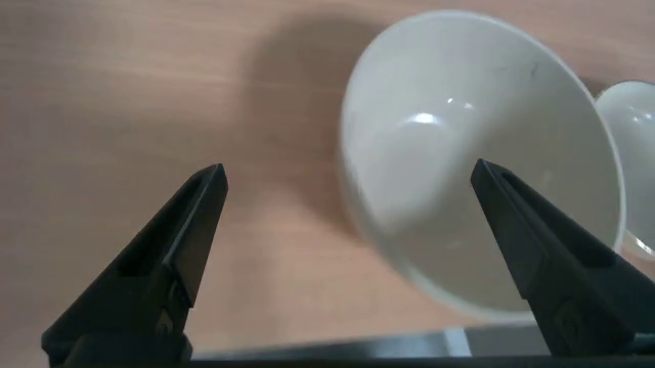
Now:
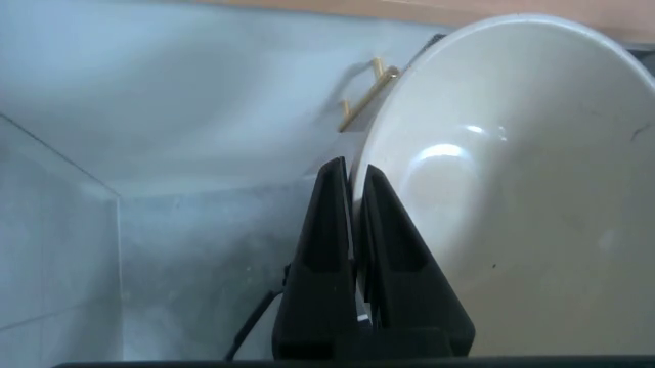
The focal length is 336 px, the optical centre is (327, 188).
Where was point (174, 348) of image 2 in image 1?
out of view
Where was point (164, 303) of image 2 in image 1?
out of view
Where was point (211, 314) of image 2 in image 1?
out of view
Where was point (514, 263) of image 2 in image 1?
out of view
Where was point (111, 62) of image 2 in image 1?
out of view
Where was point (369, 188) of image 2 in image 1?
on the gripper
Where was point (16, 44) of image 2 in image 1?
out of view
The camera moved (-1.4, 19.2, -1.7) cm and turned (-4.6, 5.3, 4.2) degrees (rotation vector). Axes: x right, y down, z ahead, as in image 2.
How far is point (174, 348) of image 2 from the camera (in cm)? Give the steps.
Match in image 1: out of view, so can't triangulate
Depth ≈ 80.8 cm
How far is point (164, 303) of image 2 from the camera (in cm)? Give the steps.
Match in image 1: out of view, so can't triangulate
Depth ≈ 81.3 cm
